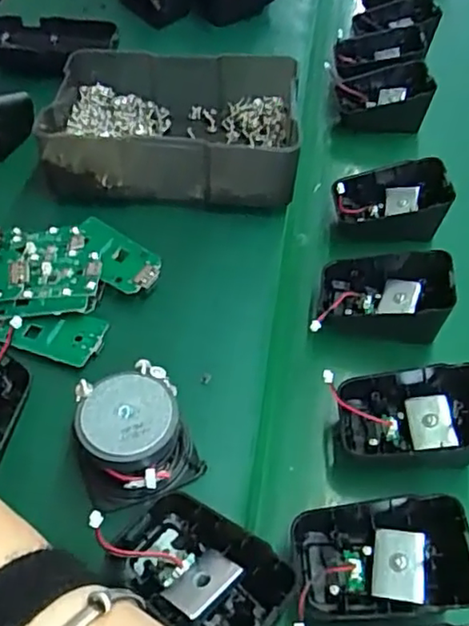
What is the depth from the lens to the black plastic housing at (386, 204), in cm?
39.7
